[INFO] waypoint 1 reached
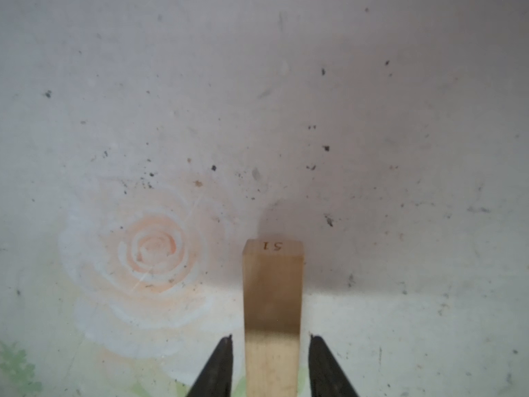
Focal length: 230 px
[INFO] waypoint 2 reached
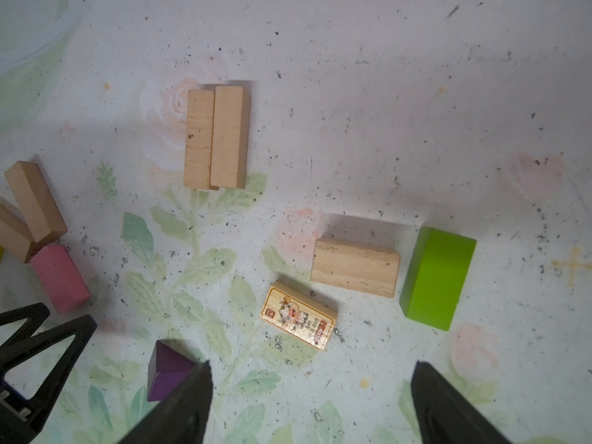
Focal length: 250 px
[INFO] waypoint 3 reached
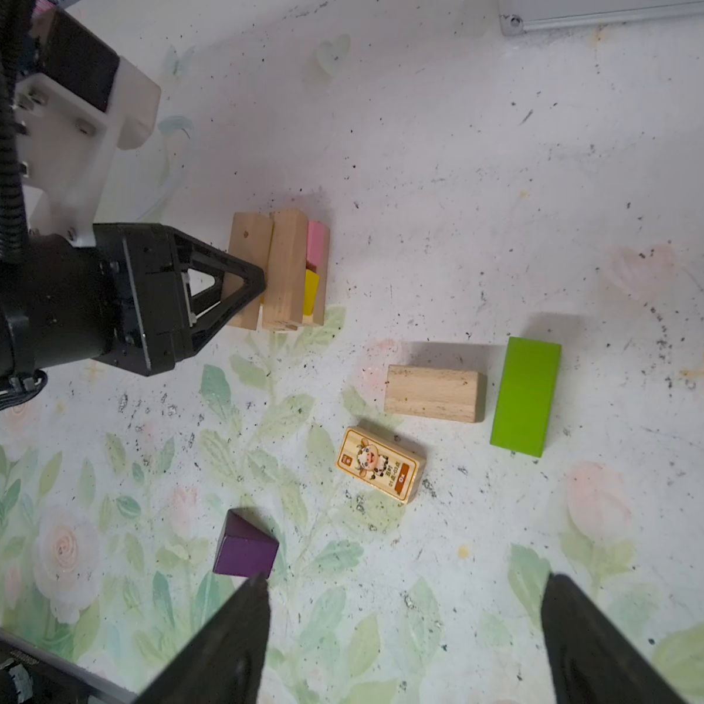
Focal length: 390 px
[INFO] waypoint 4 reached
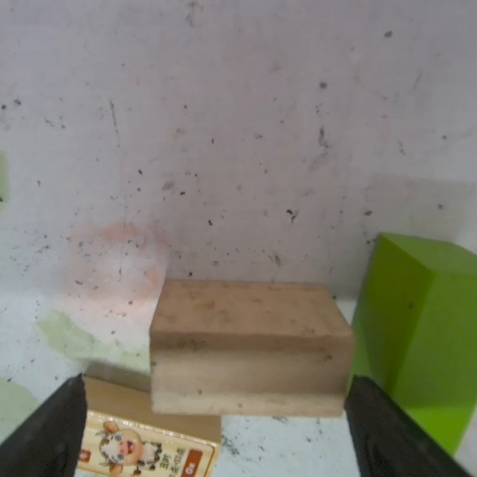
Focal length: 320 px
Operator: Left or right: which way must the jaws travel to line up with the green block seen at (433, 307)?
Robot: I'd say right.
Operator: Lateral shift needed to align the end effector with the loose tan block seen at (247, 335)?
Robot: Just about 1.0 cm right.
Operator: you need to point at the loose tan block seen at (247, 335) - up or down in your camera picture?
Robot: Up from the camera's view.
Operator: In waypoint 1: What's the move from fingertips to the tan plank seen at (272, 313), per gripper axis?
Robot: That's 0.2 cm right, 0.7 cm up and 1.1 cm forward.
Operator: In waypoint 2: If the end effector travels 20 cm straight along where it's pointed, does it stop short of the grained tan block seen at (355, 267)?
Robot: No
